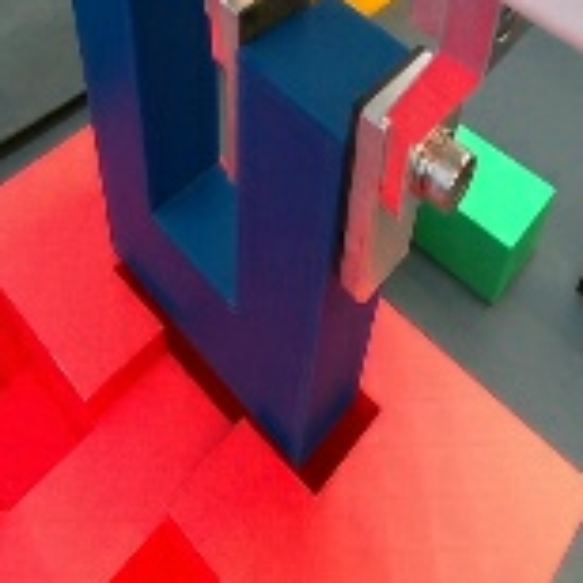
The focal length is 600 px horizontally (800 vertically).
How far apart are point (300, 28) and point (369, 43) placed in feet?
0.051

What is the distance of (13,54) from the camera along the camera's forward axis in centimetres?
34.1

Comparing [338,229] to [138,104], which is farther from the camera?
[138,104]

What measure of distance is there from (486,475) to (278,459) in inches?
2.59

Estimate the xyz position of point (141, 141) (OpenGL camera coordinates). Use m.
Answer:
(-0.045, 0.034, -0.178)

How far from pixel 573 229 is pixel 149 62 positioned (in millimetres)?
254

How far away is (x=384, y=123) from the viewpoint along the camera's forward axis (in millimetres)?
110

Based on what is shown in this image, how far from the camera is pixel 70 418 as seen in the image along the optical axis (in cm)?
22.8

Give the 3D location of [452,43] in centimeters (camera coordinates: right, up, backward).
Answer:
(2.7, 3.1, -10.2)

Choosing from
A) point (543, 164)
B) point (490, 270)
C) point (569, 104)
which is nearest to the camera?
point (490, 270)

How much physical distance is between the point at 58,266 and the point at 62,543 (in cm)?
8.2

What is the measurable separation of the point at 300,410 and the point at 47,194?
0.139 metres

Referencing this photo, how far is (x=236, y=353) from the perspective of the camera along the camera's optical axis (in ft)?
0.611

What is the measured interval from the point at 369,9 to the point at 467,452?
0.309 m

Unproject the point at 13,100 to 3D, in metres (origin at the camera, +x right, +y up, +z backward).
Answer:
(-0.161, 0.083, -0.341)

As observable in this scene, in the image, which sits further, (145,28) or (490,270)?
(490,270)

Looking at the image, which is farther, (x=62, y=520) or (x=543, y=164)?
(x=543, y=164)

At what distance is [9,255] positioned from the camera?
0.743 feet

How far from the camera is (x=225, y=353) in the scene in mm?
192

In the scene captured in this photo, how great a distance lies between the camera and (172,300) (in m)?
0.208

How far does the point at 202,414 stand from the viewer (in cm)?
20.5

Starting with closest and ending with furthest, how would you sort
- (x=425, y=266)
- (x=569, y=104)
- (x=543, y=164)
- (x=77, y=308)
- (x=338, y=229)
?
(x=338, y=229), (x=77, y=308), (x=425, y=266), (x=543, y=164), (x=569, y=104)

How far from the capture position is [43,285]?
219 mm
